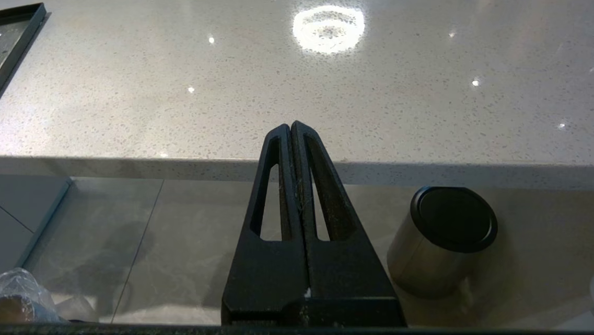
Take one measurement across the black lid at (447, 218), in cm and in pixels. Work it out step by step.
Actual size ≈ 19.9 cm
Edge pixels: (412, 217), (496, 221)
Size in the image = √((496 − 412)² + (221 − 217)²) = 84 px
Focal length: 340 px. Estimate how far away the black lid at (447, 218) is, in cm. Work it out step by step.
Distance from the camera = focal length × actual size / size in the image = 340 × 19.9 / 84 = 80.5 cm
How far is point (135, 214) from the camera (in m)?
1.266
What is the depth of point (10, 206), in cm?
104.5
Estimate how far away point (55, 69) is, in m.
0.493
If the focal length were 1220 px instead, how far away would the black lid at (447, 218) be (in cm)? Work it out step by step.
Distance from the camera = focal length × actual size / size in the image = 1220 × 19.9 / 84 = 289.0 cm
